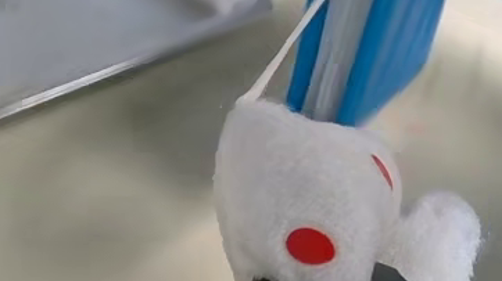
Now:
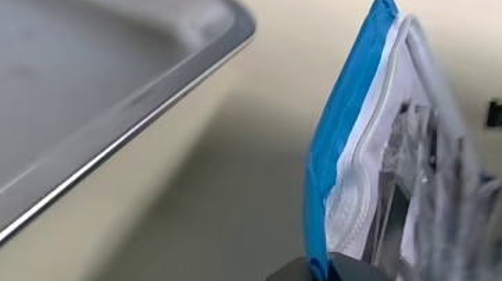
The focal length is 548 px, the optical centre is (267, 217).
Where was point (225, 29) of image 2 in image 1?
[249, 4]
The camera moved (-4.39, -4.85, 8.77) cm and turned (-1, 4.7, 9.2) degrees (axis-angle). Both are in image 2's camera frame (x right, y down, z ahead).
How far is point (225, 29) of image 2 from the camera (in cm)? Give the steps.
In image 1: (249, 4)
Lens distortion: small
With the camera's turn undone = (249, 4) rotated by (1, -4.7, -9.2) degrees = (168, 0)
Shift in x = 168 - 225 = -57 px
Pixels from centre = 168 - 267 = -99 px
Depth = (focal length · move right - pixels from centre · move ahead) / shift = (548 · (-4.39) - (-99) · 8.77) / (-57) = (-2405.72 - (-868.23)) / (-57) = -1537.49 / (-57) = 27.0 cm
